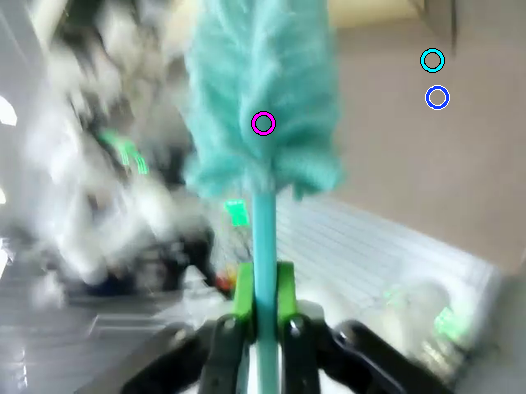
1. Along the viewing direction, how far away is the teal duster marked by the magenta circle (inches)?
4.1
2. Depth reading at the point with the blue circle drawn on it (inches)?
18.8
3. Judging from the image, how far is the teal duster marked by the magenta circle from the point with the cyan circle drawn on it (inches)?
22.2
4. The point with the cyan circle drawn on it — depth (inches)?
18.9
